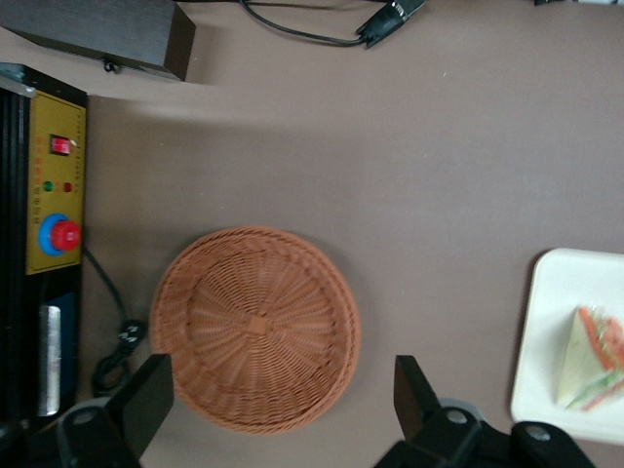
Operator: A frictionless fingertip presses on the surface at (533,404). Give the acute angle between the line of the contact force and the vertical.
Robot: 1°
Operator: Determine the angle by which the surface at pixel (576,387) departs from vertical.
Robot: 2°
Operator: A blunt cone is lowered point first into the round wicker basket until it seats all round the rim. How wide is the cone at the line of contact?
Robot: 27.3 cm
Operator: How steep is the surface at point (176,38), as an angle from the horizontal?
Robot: 88°
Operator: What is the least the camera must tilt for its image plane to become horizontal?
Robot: 7°
